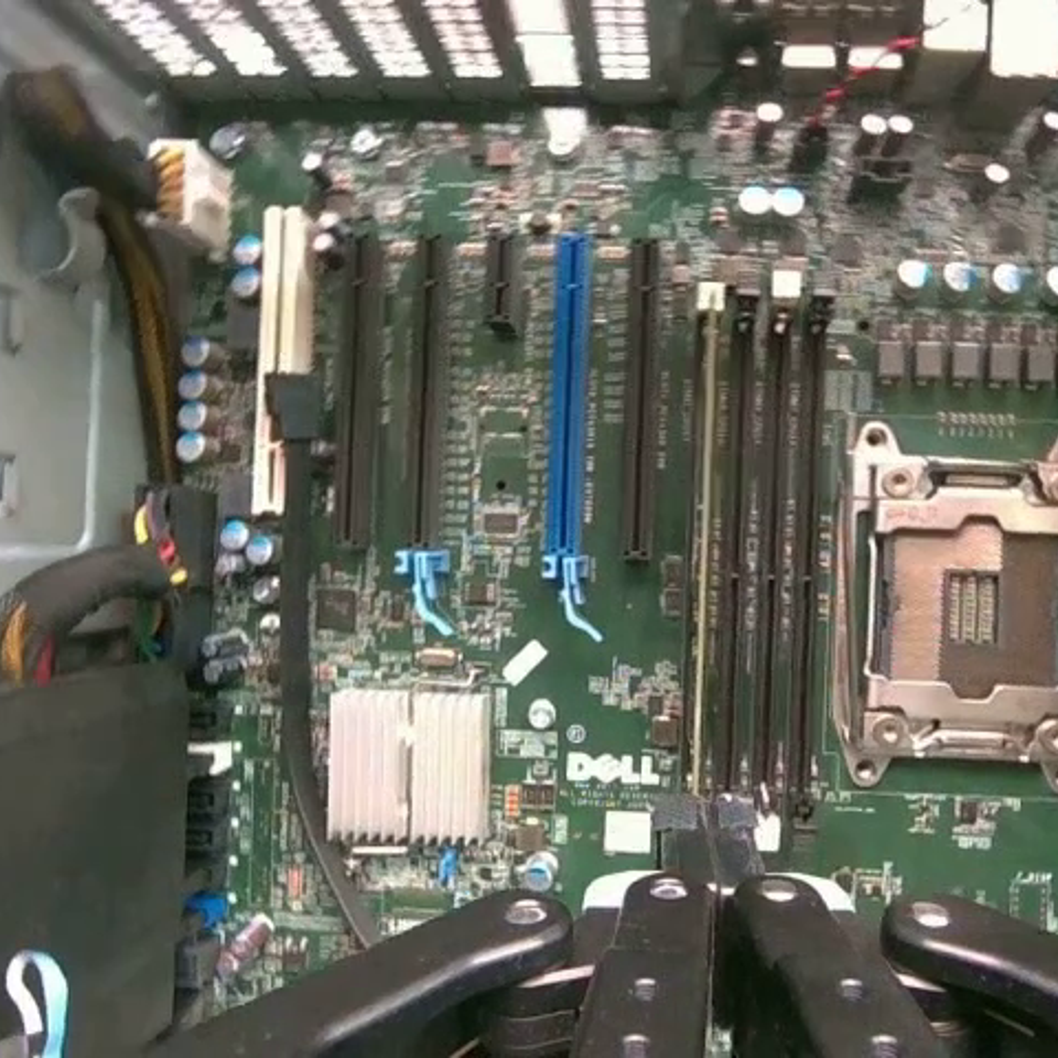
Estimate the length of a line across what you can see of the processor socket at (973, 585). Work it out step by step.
Real span ≈ 8.3 cm
Opposite edges: (969, 756), (976, 461)
Apparent span = √((976 - 969)² + (756 - 461)²) = 295 px
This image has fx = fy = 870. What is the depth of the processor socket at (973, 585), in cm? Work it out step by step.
Distance = focal length · real span / apparent span = 870 · 8.3 / 295 = 24.5 cm
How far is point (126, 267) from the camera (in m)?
0.234
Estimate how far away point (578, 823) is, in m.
0.252
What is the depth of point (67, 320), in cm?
21.8
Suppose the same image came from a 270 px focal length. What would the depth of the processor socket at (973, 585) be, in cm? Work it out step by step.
Distance = focal length · real span / apparent span = 270 · 8.3 / 295 = 7.6 cm
